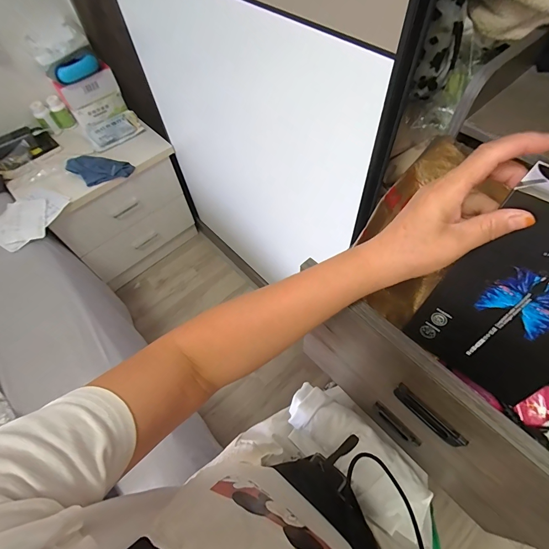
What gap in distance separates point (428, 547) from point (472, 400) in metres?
0.364

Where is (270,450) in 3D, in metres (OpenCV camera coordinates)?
(-0.007, 0.291, 0.528)

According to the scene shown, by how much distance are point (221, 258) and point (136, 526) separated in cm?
126.7

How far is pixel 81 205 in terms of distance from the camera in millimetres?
969

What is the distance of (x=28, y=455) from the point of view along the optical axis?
0.188 meters

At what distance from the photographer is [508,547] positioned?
2.817 ft

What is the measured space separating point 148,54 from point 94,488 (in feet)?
3.355

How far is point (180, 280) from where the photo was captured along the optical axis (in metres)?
1.394

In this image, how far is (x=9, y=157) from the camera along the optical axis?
0.986 meters

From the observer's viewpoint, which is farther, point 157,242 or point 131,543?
point 157,242

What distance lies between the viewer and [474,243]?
0.244 metres

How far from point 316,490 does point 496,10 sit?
684 mm

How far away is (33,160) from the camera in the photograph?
1.040m

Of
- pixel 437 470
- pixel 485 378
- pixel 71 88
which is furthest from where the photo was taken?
pixel 71 88

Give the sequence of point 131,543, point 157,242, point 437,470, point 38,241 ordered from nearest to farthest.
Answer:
point 131,543, point 437,470, point 38,241, point 157,242

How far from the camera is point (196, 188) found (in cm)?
127.5

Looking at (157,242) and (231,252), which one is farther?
(231,252)

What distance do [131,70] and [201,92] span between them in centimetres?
29.1

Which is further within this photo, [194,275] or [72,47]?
[194,275]

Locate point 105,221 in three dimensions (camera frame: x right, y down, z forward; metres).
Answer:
(-0.566, -0.179, 1.070)

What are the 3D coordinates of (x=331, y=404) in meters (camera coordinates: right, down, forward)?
(0.098, 0.223, 0.546)

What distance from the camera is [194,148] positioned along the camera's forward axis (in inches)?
46.19

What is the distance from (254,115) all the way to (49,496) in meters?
1.278
